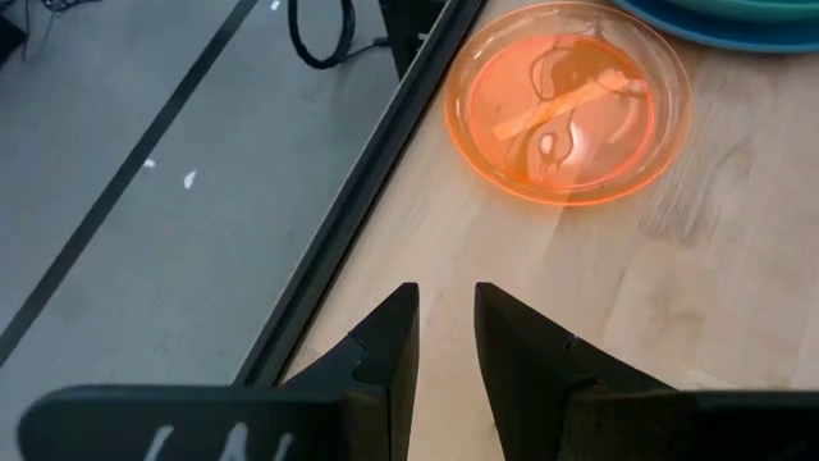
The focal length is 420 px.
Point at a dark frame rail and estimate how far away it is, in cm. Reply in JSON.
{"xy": [347, 243], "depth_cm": 26.7}
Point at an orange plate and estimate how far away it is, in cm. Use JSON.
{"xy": [563, 108], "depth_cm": 28.4}
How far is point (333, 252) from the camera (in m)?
0.26
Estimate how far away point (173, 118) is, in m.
1.39
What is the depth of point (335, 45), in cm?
133.5
